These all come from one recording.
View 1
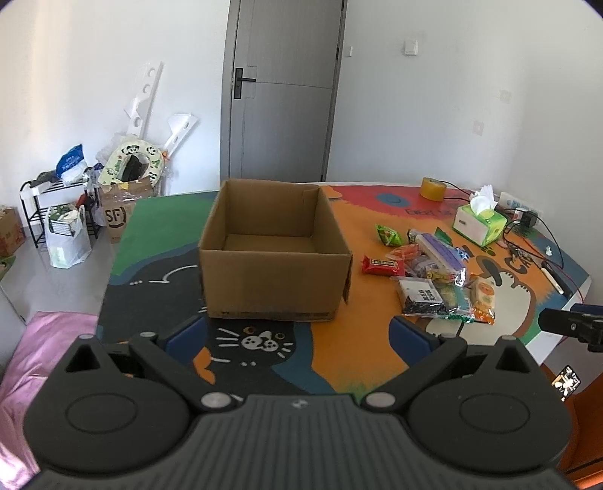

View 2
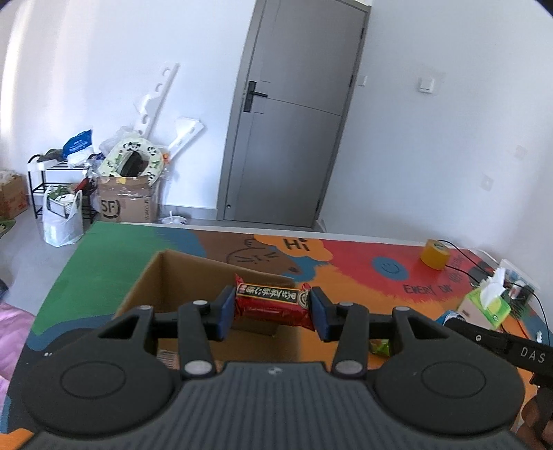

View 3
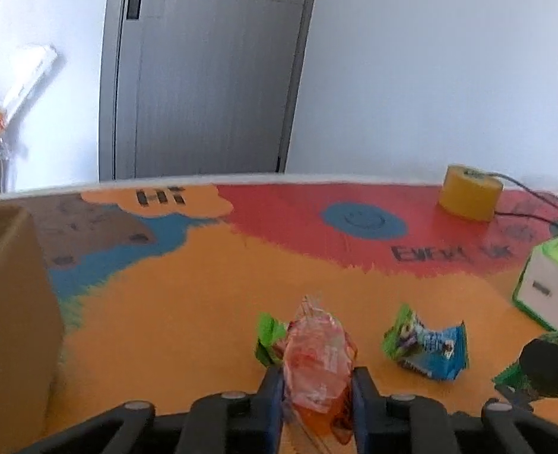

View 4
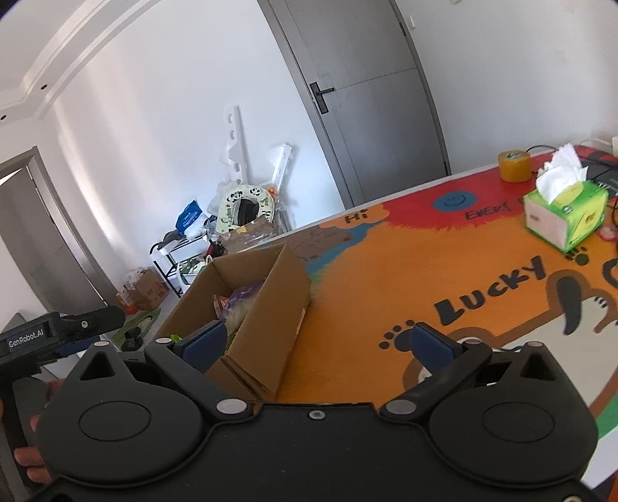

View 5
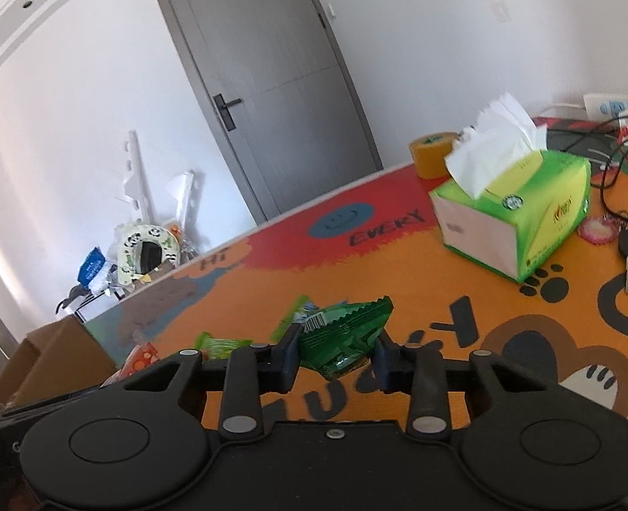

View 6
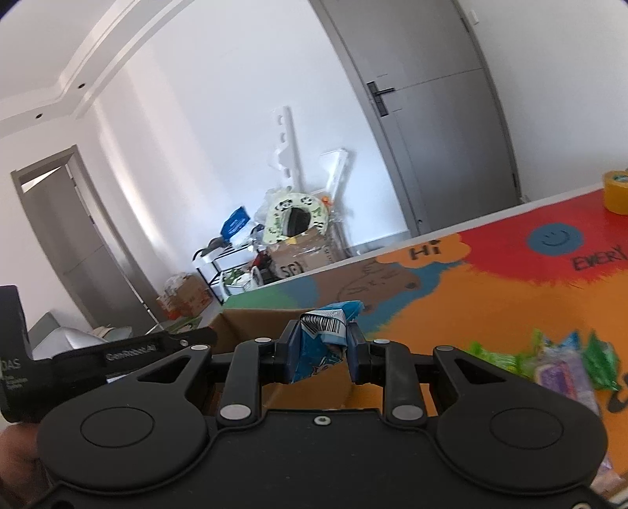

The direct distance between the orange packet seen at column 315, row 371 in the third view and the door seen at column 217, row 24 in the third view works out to 1.84 m.
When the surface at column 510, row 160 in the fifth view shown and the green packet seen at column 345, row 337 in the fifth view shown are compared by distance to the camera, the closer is the green packet seen at column 345, row 337 in the fifth view shown.
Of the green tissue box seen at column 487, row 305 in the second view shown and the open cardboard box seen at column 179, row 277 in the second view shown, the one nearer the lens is the open cardboard box.
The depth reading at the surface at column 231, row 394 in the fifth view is 0.07 m.
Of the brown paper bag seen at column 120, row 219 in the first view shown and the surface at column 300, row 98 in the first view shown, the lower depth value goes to the brown paper bag seen at column 120, row 219 in the first view shown.
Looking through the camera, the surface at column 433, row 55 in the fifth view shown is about 0.87 m away.
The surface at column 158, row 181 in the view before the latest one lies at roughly 1.75 m from the camera.
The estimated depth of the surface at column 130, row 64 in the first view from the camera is 1.30 m.
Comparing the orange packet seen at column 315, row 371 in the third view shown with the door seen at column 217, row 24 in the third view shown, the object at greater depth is the door.
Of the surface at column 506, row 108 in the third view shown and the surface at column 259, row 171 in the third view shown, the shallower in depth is the surface at column 506, row 108 in the third view shown.
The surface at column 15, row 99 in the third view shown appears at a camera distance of 1.43 m.
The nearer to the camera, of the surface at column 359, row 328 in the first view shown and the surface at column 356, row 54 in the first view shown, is the surface at column 359, row 328 in the first view shown.
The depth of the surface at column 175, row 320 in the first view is 0.31 m.
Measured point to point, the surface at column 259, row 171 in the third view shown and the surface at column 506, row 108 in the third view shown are 1.35 m apart.
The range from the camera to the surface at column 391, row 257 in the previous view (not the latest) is 0.31 m.
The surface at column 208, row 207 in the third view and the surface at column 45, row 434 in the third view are 0.30 m apart.
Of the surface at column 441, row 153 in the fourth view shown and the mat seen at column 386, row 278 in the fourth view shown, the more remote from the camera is the surface at column 441, row 153 in the fourth view shown.
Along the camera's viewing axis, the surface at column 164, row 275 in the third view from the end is 2.24 m out.
